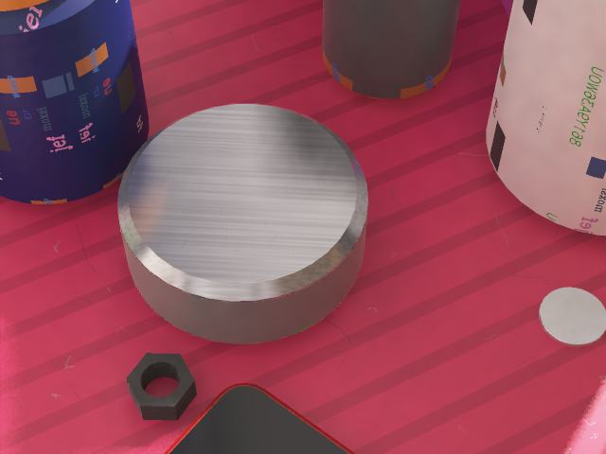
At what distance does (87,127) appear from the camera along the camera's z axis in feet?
1.25

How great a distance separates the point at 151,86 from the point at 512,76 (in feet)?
0.49

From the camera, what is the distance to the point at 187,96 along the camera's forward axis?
17.50 inches

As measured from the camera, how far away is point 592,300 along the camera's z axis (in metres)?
0.39

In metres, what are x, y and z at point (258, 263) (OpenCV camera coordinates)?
(-0.014, 0.012, 0.354)

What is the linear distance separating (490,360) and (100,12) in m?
0.17

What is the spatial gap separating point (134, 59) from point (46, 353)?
4.21 inches

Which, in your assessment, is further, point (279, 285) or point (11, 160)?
point (11, 160)

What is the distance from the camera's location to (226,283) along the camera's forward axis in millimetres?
349

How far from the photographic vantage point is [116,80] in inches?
14.87

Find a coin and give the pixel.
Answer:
(573, 317)

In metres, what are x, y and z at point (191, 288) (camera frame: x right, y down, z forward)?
(-0.035, 0.020, 0.351)

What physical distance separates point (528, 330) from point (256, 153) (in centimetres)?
11.2

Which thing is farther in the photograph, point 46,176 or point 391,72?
point 391,72

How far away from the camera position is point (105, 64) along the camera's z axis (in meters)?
0.37

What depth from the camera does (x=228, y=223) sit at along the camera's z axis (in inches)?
14.30

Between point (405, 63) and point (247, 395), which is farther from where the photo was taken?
point (405, 63)

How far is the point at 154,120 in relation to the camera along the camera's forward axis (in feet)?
1.43
